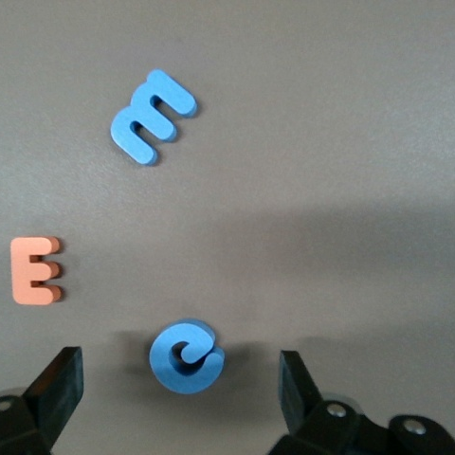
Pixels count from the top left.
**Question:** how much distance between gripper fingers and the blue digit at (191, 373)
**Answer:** 5 millimetres.

